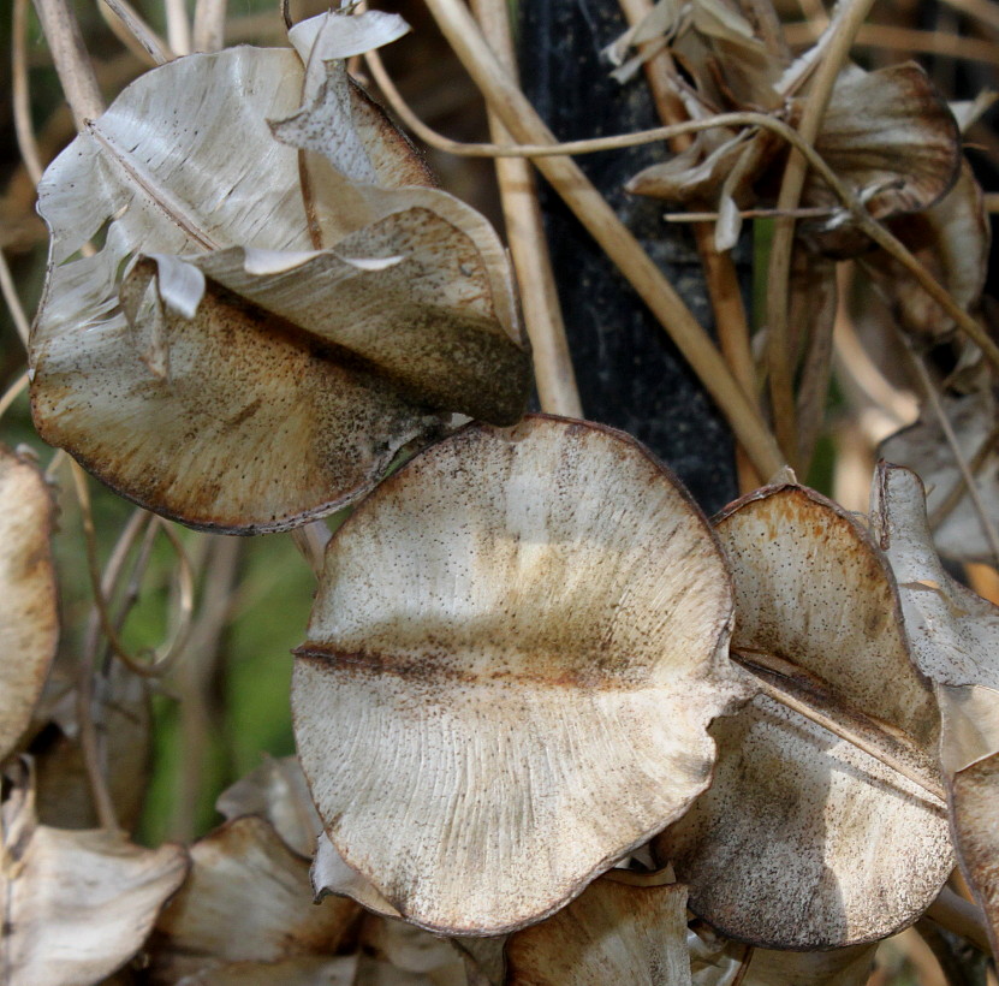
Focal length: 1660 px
Query: Range to the winged seed pod at (261, 290)? No need to be exact.
Result: Roughly 103 millimetres
Query: Judging from the image, how far is the winged seed pod at (261, 290) from pixel (380, 584)? No need to be exact.
Result: Roughly 21 millimetres
Query: Can you estimate how far pixel (84, 355) is from pixel (455, 649)? No need to be exact.
Result: Roughly 30 millimetres
Query: camera to pixel (84, 355) distance pls
No need to be exact.
Result: Roughly 106 millimetres
Query: Say whether pixel (436, 506) is located less than 300 millimetres from the camera that shot this. Yes or no?
Result: Yes
Query: Camera distance of pixel (380, 584)? No need to be exact.
Result: Roughly 109 millimetres
